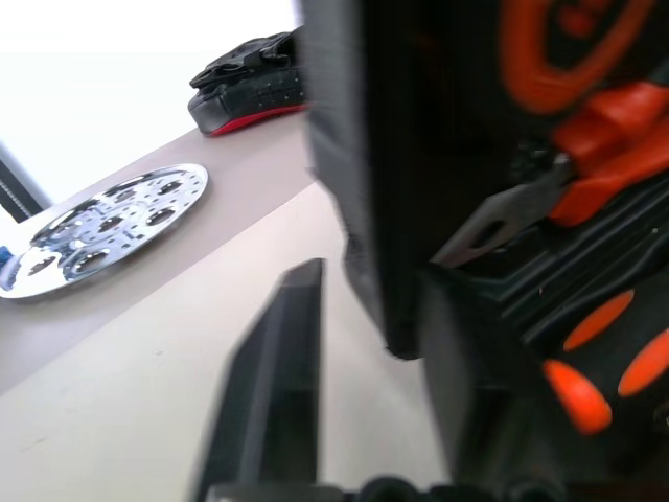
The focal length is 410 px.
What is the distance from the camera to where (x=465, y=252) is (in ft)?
0.325

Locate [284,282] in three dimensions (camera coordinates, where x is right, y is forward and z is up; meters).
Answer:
(-0.010, 0.086, -0.007)

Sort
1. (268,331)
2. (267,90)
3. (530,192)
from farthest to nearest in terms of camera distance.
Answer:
(267,90) → (530,192) → (268,331)

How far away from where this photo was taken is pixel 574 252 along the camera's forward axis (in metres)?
0.106

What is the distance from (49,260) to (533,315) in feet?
1.132

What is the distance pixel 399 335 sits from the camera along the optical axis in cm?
9.8

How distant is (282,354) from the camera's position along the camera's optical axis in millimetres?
67

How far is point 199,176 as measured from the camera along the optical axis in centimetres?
36.9

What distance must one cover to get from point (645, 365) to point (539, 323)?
0.022 meters

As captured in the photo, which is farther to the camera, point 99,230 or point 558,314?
point 99,230

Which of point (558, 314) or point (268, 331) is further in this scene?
point (558, 314)

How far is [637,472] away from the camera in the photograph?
3.03 inches

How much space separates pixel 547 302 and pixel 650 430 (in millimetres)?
32

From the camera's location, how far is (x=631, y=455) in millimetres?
81

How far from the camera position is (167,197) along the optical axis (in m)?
0.352

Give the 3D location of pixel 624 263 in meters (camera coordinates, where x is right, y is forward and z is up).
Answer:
(0.073, 0.105, -0.003)

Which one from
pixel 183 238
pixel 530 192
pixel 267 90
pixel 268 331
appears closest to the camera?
pixel 268 331

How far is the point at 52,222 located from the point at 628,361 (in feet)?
1.541

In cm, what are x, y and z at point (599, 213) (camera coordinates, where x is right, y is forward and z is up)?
(6.9, 10.8, 1.0)

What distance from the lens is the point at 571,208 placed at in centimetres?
10.6

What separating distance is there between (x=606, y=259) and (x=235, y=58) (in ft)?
1.478

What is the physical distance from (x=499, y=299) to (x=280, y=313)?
0.191 ft

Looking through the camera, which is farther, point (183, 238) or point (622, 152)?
point (183, 238)
